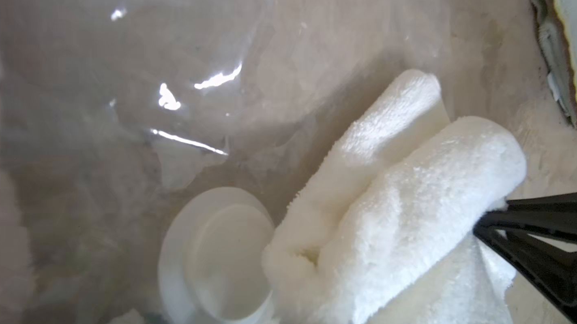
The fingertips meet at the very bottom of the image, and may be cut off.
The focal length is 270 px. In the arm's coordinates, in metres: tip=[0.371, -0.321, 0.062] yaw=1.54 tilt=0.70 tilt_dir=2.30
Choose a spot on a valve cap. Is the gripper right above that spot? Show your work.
Valve cap: pixel (218, 264)
Spot straight below the gripper: (271, 272)
Gap right in the picture ≈ -0.025 m
Gap up in the picture ≈ 0.008 m
Picture right, in the arm's axes = (cos(yaw), sin(yaw)) = (cos(1.54), sin(1.54)) = (0.031, 1.000)
Picture up, in the arm's axes = (-sin(yaw), cos(yaw)) = (-1.000, 0.031)
Move = gap right × picture right + gap up × picture up = -0.025 × (0.031, 1.000) + 0.008 × (-1.000, 0.031) = (-0.009, -0.025) m
Goal = tip + move = (0.371, -0.321) + (-0.009, -0.025) = (0.362, -0.346) m
Length of the move = √((-0.009)² + (-0.025)²) = 0.027 m
Lined up (within 0.02 m)? 0.027 ≥ 0.02, so no
